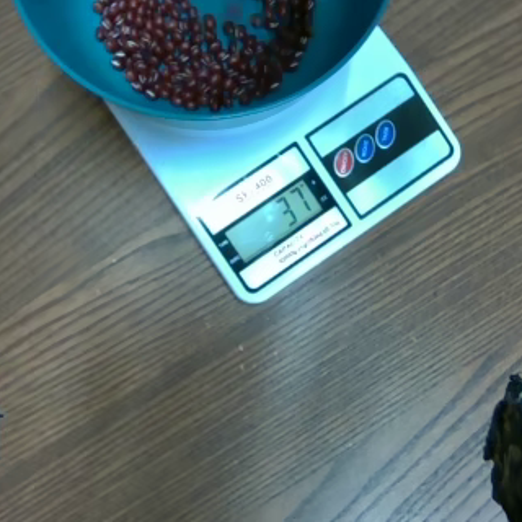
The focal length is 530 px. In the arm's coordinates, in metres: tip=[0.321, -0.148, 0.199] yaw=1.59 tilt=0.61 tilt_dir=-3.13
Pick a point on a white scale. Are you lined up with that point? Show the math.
White scale: at (284, 180)
Going straight down, the gripper lands at: (240, 346)
Offset right in the picture ≈ 0.024 m
Offset up in the picture ≈ 0.090 m
Picture right, in the arm's axes = (cos(yaw), sin(yaw)) = (cos(1.59), sin(1.59)) = (-0.019, 1.000)
Picture up, in the arm's axes = (-sin(yaw), cos(yaw)) = (-1.000, -0.019)
Move = offset right * picture right + offset up * picture up = 0.024 * (-0.019, 1.000) + 0.090 * (-1.000, -0.019) = (-0.090, 0.022) m
Target = tip + move = (0.321, -0.148) + (-0.090, 0.022) = (0.231, -0.126) m
Length of the move = sqrt((-0.090)^2 + 0.022^2) = 0.093 m
Lined up (within 0.02 m)? 0.093 >= 0.02, so no
